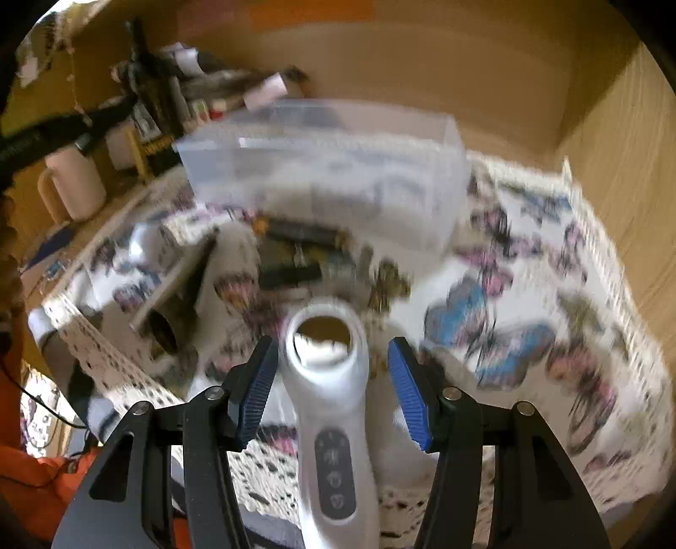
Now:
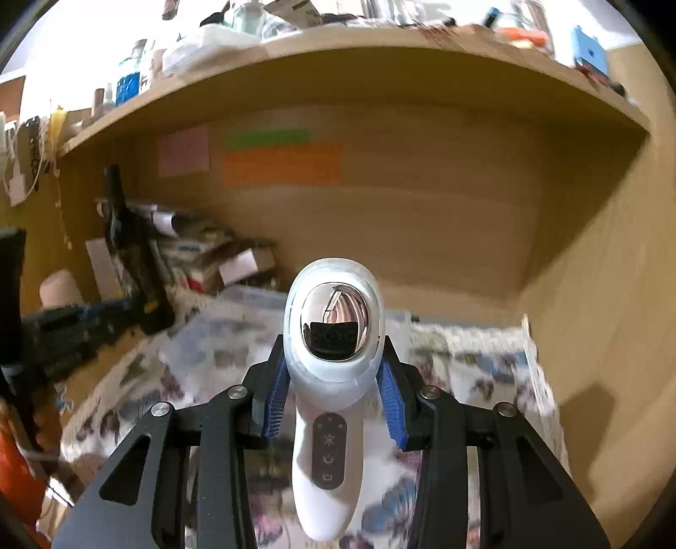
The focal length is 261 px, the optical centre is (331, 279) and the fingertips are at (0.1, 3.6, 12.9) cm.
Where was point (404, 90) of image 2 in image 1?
out of view
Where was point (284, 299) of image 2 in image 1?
[317, 109]
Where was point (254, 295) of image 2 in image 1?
[283, 108]
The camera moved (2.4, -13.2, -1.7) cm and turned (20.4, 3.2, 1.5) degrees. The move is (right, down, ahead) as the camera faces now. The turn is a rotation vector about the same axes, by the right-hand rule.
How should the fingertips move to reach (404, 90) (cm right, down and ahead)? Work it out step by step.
Match in image 1: out of view, so can't triangulate
Estimated depth ≈ 21.9 cm
Right of the camera ≈ 7.8 cm
Down from the camera ≈ -20.4 cm
From the fingertips = (right, down, depth) − fingertips = (7.8, -20.4, 21.9) − (0.1, 3.6, 12.9) = (7.7, -24.0, 9.0) cm
Between the fingers? no
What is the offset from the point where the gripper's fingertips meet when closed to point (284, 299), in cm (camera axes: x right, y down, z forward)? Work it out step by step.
Match in image 1: (317, 109)
Lens distortion: too large to triangulate
Estimated depth ≈ 34.4 cm
Right of the camera = (x − centre x) × depth ÷ focal length = (284 − 331) × 34.4 ÷ 261 = -6.2 cm
Down from the camera = (y − centre y) × depth ÷ focal length = (299 − 279) × 34.4 ÷ 261 = 2.6 cm
From the fingertips = (right, down, depth) − fingertips = (-6.2, 2.6, 34.4) − (0.1, 3.6, 12.9) = (-6.3, -1.0, 21.5) cm
Between the fingers? no
